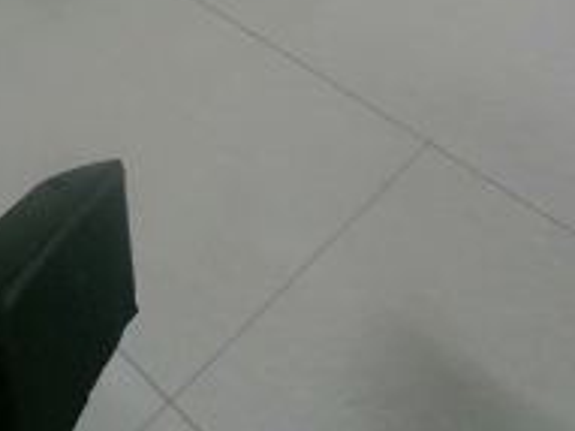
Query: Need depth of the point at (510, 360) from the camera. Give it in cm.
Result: 14.6 cm.
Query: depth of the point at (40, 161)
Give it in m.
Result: 0.188 m.
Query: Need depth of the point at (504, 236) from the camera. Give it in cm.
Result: 16.1 cm.
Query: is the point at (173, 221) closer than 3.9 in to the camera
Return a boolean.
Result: False
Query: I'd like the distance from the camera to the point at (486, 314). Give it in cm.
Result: 15.1 cm.
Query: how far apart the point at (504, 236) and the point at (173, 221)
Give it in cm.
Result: 8.5 cm.
